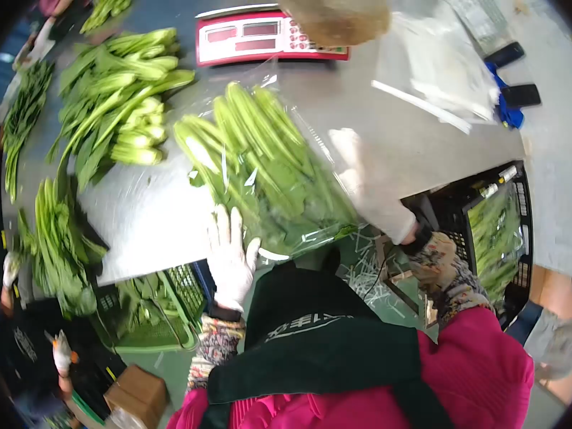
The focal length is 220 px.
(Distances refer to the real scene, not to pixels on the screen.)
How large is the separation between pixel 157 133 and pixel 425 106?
0.566 metres

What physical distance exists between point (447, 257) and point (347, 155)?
0.704 feet

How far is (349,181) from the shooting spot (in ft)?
0.902

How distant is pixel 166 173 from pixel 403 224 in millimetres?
426

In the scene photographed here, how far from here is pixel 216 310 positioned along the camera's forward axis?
34.4cm

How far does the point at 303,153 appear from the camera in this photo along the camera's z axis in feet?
1.145

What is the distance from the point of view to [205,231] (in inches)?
14.97

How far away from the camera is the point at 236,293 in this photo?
356mm

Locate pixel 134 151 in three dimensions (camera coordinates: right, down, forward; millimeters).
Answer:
(-305, -127, 350)

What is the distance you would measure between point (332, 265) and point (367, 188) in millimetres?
992

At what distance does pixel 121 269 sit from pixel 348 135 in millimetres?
533

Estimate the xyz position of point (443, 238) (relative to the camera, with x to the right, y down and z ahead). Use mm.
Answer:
(239, 36, 269)

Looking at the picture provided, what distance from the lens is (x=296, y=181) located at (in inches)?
13.46

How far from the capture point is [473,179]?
0.493 m

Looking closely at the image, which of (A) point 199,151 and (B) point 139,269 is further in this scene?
(B) point 139,269

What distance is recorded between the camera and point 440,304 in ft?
0.852

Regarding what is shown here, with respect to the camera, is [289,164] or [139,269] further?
[139,269]

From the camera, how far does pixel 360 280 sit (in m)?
1.224

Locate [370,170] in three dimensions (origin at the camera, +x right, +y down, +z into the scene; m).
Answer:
(0.109, -0.058, 0.267)

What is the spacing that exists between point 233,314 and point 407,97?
54.5 cm
